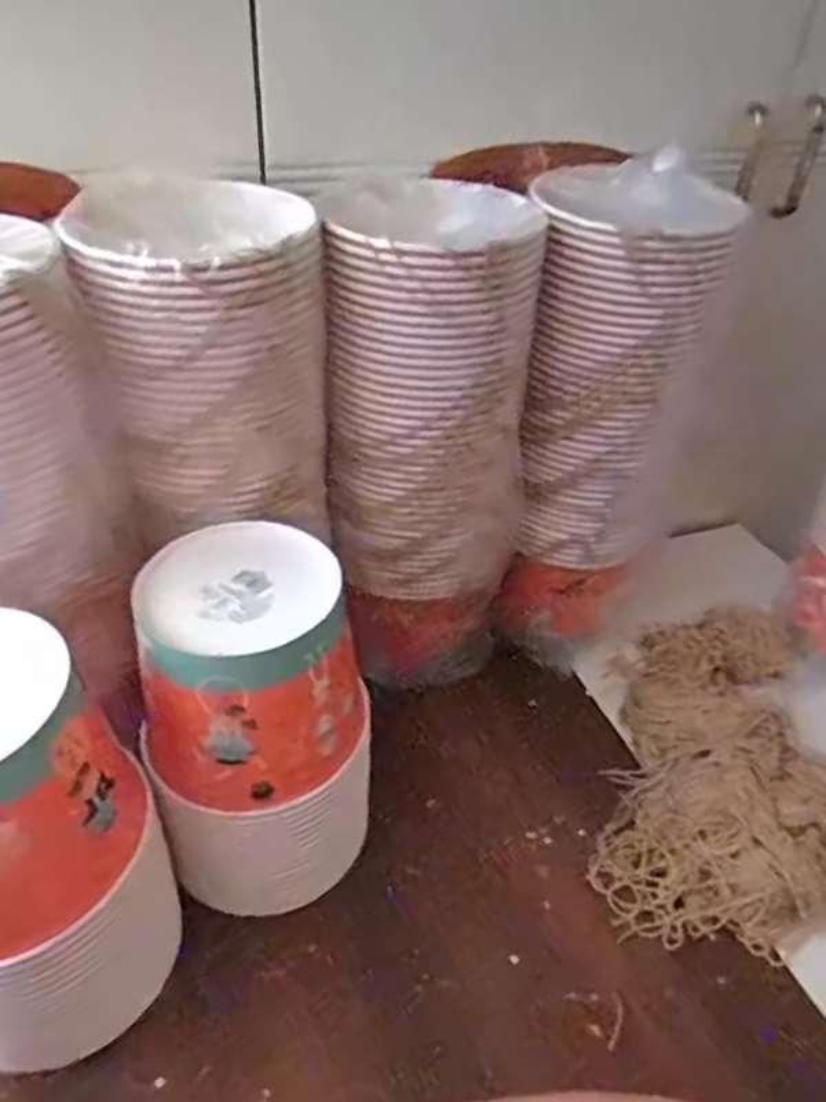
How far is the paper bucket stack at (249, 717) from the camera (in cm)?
58.5
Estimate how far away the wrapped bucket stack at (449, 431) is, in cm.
67.8
